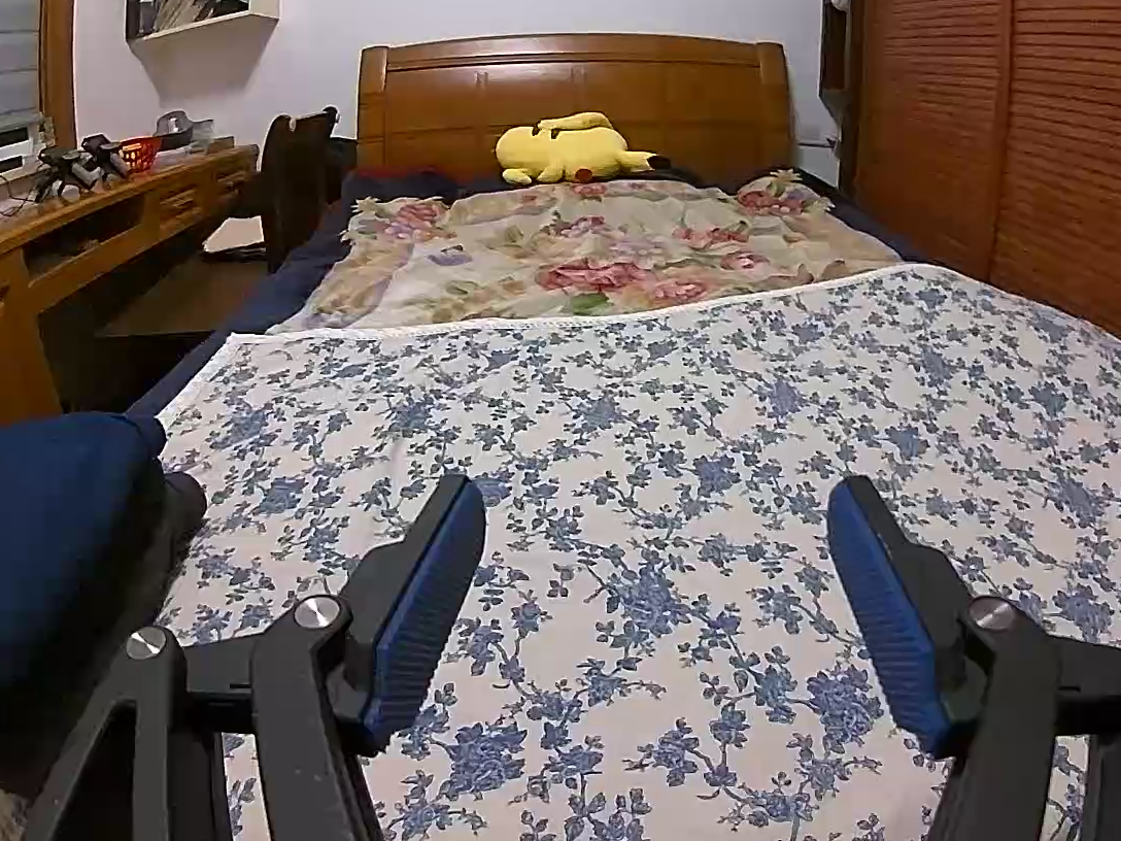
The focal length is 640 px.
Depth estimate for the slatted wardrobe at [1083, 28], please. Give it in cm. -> 84.9 centimetres.
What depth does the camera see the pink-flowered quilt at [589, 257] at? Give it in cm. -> 131.4 centimetres.
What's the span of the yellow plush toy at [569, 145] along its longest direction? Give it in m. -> 0.392 metres.
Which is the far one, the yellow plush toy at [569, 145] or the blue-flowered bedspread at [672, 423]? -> The yellow plush toy.
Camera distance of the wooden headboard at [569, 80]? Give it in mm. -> 1898 millimetres.
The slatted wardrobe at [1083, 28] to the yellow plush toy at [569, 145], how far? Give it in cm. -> 137.3 centimetres.
